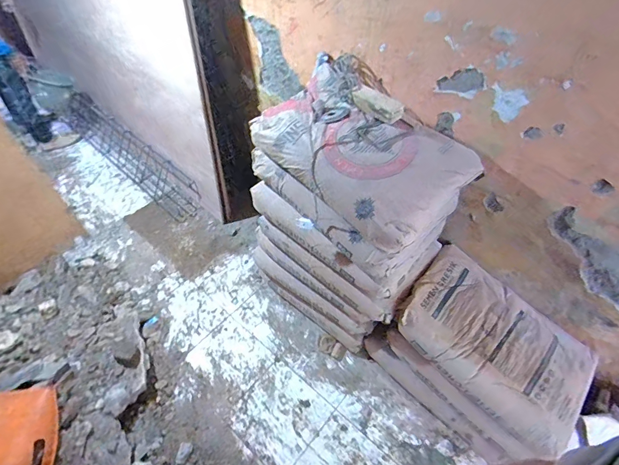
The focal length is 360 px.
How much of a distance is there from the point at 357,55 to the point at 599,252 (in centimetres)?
89.6

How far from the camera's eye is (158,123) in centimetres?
198.4

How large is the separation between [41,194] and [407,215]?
170.6 cm

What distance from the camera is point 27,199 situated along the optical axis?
1669mm

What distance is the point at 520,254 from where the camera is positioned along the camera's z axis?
1181 mm

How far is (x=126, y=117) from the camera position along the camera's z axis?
2.307 metres

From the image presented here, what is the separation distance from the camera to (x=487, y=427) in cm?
116.1

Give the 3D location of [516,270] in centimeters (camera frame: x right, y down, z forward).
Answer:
(69.1, 12.7, 122.0)

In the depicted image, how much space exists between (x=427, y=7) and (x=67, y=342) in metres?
1.754

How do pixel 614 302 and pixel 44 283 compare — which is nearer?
pixel 614 302

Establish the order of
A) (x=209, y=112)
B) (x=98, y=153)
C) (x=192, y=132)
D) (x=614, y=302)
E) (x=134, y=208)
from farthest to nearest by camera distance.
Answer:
(x=98, y=153), (x=134, y=208), (x=192, y=132), (x=209, y=112), (x=614, y=302)

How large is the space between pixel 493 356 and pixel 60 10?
9.105ft

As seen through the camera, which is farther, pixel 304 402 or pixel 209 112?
pixel 209 112

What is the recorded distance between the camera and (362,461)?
4.195ft

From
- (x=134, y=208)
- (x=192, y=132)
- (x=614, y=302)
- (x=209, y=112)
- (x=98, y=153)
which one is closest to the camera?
(x=614, y=302)

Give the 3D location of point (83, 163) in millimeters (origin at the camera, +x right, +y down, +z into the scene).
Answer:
(-1525, -465, 2465)

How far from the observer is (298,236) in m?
1.235

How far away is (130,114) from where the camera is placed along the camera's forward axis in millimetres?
2249

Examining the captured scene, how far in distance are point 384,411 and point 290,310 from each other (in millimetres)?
566

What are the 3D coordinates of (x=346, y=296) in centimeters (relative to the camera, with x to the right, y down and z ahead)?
(12.6, 21.8, 123.8)

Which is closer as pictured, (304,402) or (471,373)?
(471,373)

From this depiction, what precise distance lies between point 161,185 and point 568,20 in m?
2.112

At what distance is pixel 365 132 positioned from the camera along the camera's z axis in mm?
962
